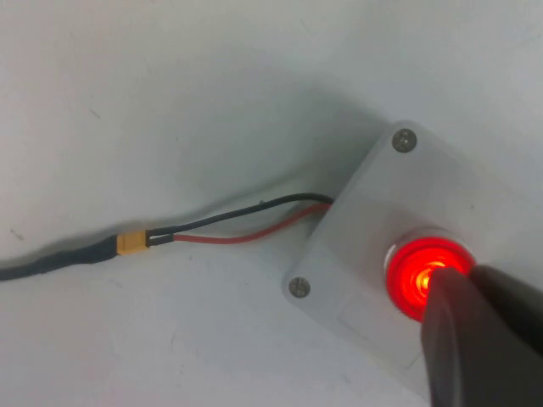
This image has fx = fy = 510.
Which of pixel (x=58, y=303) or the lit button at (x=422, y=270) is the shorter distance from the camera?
lit button at (x=422, y=270)

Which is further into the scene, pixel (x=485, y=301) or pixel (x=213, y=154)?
pixel (x=213, y=154)

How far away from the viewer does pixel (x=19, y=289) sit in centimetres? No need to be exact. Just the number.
27

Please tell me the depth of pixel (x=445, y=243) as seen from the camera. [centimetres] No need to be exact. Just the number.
15

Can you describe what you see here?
A pale box with a glowing red button sits on a light, slightly marked surface. Wires run from the box to a small connector and on to a thick dark cable at the left. A dark gripper finger reaches in from the lower right, over part of the button.

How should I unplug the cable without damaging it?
Hold the connector itself on both sides and pull it straight apart, rather than tugging on the thin wires.

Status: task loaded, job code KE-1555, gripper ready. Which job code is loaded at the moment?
The loaded job code is KE-1555.

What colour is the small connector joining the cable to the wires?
The connector is yellow-orange.

